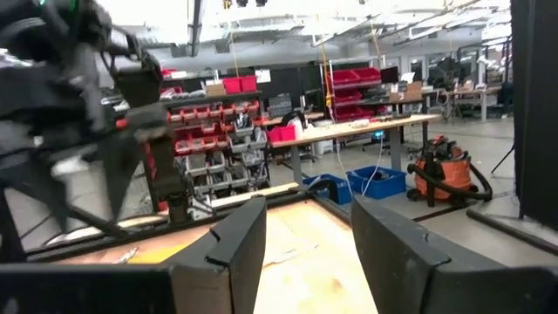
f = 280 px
[INFO] the spot at pixel (538, 146) camera depth: 2.0 metres.
[INFO] true distance the spot at pixel (214, 48) to the spot at pixel (506, 197): 4.8 metres.
[INFO] depth at the spot at pixel (214, 48): 5.2 metres.
